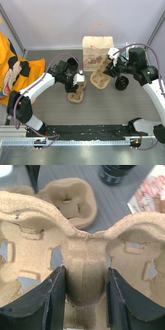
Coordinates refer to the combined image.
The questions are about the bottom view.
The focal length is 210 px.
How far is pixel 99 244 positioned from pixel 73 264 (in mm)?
22

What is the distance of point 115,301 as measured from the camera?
0.094 meters

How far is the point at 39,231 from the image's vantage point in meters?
0.178

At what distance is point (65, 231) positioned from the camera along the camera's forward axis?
13.7cm

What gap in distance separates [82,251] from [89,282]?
2.2 centimetres

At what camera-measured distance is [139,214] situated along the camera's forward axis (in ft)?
0.442

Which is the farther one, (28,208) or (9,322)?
(28,208)

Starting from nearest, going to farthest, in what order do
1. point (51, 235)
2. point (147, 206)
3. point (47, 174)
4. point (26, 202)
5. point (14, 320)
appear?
point (14, 320), point (26, 202), point (51, 235), point (147, 206), point (47, 174)

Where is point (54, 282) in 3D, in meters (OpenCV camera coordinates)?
(-0.015, 0.018, 0.112)

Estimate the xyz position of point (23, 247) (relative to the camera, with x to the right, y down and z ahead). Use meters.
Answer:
(-0.050, 0.000, 0.184)

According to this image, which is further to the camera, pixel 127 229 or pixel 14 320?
pixel 127 229

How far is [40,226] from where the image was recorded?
167 mm

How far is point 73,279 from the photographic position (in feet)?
0.467

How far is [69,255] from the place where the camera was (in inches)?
5.61

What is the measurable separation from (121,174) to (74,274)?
1.229 ft

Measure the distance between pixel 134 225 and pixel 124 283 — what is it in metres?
0.045

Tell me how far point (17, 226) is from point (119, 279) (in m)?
0.104

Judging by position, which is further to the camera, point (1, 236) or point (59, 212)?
point (1, 236)

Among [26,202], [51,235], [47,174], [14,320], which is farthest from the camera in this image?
[47,174]

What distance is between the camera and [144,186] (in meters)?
0.423

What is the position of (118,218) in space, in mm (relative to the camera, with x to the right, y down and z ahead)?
(86, -70, 504)

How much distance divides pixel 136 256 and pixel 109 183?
0.365 m

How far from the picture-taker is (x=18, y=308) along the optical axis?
0.254 feet
